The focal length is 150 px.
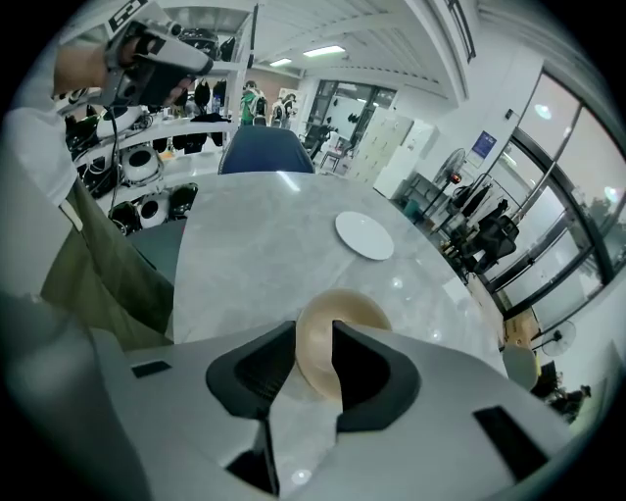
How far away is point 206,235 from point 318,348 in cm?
24.6

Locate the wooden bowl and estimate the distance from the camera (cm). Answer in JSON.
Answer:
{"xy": [342, 308], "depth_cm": 18.2}

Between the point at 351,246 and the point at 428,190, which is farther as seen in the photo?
the point at 428,190

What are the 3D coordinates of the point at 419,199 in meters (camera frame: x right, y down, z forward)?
(2.159, -1.032, 2.529)

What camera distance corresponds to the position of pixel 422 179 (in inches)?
93.03

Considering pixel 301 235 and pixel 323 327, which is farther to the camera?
pixel 301 235

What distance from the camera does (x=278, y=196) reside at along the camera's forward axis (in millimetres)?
352

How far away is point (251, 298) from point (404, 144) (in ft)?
11.283

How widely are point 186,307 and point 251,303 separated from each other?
0.281 ft

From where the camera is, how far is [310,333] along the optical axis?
167 mm

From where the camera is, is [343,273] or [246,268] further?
[343,273]

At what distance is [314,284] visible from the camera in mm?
227

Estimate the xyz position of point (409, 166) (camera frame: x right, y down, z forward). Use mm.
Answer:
(1752, -1540, 2210)

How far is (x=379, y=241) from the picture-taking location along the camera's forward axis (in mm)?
339

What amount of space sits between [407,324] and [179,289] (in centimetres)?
36.2

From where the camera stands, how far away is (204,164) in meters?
1.029

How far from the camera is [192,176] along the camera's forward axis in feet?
3.180

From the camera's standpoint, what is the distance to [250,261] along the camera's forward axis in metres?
0.219
